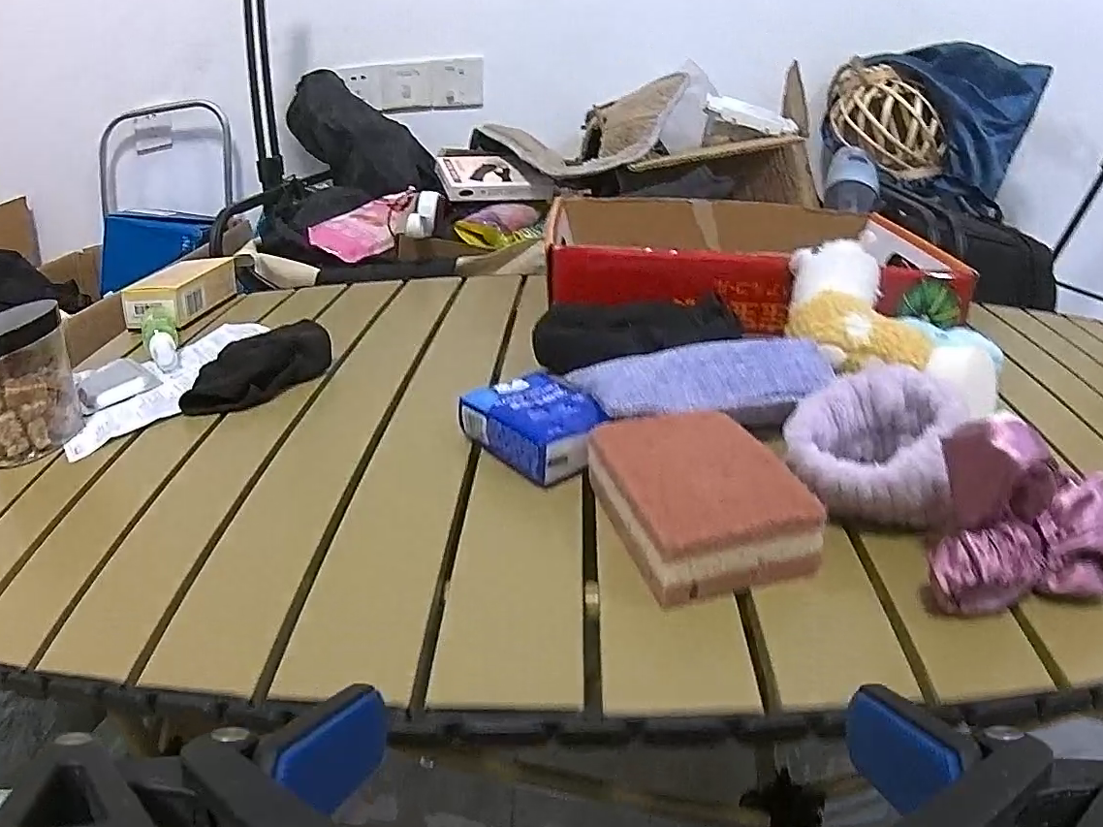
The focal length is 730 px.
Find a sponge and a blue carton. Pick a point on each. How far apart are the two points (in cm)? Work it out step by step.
Sponge: pixel (707, 502), depth ≈ 28.2 cm
Blue carton: pixel (525, 426), depth ≈ 34.5 cm
Offset across the image ≈ 8.8 cm
Depth offset = 34.5 - 28.2 = 6.3 cm
Distance = √(offset across the image² + depth offset²) = √(8.8² + 6.3²) = 10.8 cm
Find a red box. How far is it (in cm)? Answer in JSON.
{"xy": [673, 276], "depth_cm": 48.8}
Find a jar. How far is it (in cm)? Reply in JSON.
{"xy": [19, 381], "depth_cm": 34.7}
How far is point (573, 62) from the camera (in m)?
1.03
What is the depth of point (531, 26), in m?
1.00
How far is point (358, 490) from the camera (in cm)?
34.4
